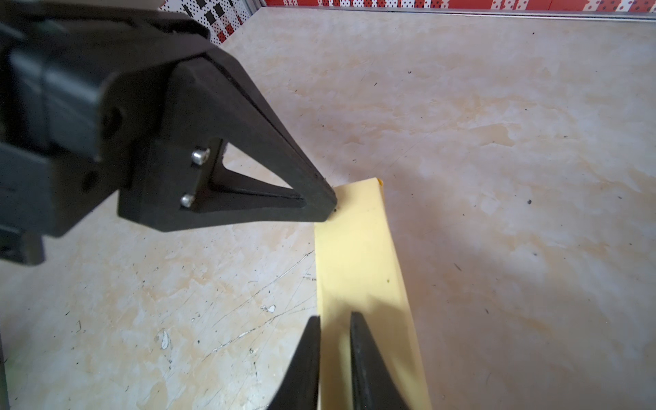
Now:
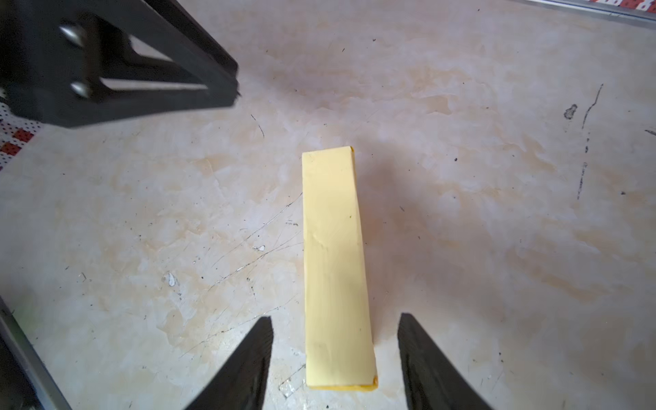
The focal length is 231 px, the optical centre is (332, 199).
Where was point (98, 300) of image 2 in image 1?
[85, 357]
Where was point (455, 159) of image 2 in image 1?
[529, 201]
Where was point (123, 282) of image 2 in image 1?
[115, 337]
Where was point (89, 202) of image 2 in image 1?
[106, 240]
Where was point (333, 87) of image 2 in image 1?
[364, 121]
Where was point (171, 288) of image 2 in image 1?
[163, 351]
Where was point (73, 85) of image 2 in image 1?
moved
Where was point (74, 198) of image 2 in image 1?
[94, 236]
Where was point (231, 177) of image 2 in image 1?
hidden
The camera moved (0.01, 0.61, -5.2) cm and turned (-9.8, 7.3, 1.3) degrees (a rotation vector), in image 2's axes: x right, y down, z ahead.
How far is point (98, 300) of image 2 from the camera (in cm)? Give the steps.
Match in image 1: (85, 357)
Lens distortion: small, but non-square pixels can throw off triangulation
Estimated depth ≈ 28.9 cm
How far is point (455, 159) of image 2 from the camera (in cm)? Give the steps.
Match in image 1: (529, 201)
Lens distortion: small
Without the rotation = (529, 201) rotated by (9.8, -7.3, -1.3) degrees = (485, 159)
Disparity in x = 485 − 455 = 30 px
Pixels from centre = 485 − 332 = 153 px
Depth = (focal length × move right − pixels from centre × move ahead) ÷ disparity = (231 × 0.01 − 153 × (-5.2)) ÷ 30 = (2.31 − (-795.6)) ÷ 30 = 797.91 ÷ 30 = 26.6 cm
